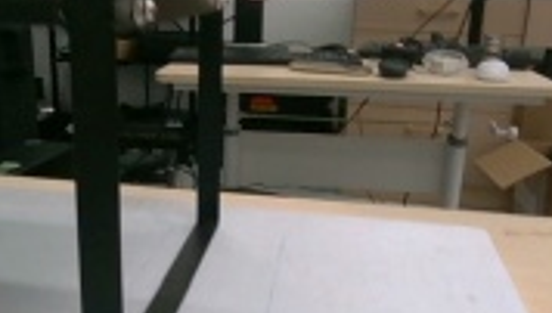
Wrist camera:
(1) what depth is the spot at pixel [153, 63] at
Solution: Estimated at 306 cm.
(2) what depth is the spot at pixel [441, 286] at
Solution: Estimated at 36 cm.
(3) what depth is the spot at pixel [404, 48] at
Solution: Estimated at 150 cm.
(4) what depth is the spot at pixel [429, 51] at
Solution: Estimated at 151 cm.
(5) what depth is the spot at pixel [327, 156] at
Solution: Estimated at 183 cm.
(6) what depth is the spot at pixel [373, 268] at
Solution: Estimated at 38 cm.
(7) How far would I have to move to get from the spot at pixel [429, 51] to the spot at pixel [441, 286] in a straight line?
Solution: Estimated: 121 cm.
